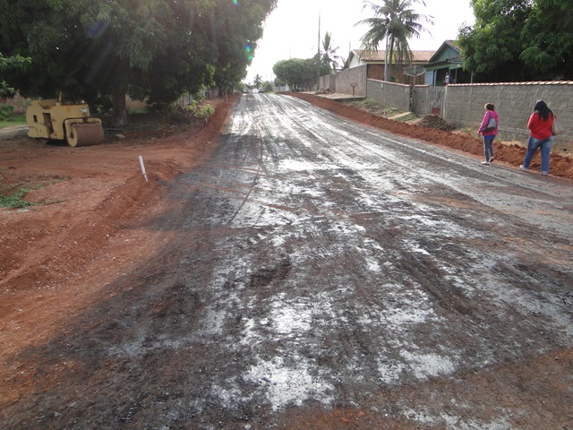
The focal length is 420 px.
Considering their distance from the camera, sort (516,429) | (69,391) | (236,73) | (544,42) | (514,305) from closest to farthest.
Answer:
1. (516,429)
2. (69,391)
3. (514,305)
4. (544,42)
5. (236,73)

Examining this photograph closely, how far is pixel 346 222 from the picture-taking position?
6.60 m

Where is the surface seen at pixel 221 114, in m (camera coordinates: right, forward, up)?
(-4.61, 29.62, 7.15)

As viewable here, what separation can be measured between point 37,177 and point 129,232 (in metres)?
4.32

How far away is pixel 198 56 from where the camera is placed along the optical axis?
1708cm

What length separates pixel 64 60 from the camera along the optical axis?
1520cm

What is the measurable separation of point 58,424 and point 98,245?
3728mm

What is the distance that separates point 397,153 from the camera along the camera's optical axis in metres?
13.0

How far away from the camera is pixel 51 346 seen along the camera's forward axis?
12.1 feet

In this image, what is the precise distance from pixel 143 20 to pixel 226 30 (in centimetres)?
456

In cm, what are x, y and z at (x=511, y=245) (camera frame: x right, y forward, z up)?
(296, 549, -41)

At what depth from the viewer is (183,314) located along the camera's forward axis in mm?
4105

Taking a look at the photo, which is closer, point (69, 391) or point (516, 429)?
point (516, 429)

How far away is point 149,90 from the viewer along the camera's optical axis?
20.1m

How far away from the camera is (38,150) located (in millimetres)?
14266

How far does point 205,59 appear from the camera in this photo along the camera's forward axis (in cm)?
1800

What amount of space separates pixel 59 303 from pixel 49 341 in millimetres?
833

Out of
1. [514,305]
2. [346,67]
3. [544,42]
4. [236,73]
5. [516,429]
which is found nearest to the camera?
[516,429]

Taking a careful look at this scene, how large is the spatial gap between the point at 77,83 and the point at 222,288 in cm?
1490

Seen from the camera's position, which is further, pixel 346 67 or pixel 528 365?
pixel 346 67

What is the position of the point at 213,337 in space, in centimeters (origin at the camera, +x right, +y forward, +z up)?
(-64, 369, -108)

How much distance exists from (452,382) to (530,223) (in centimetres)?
432

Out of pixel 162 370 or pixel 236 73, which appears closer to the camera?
pixel 162 370
